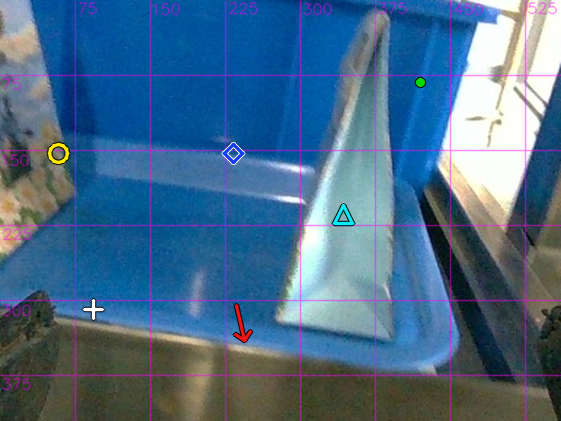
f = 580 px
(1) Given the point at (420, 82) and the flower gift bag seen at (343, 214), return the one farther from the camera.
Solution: point at (420, 82)
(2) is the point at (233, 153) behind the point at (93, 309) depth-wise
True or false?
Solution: True.
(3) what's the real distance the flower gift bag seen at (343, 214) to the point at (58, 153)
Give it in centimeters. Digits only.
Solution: 23.1
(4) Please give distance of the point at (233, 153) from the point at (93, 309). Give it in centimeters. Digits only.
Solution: 26.2
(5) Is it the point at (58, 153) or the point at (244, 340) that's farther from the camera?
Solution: point at (58, 153)
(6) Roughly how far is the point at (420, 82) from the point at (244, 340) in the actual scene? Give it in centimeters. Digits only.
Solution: 29.3
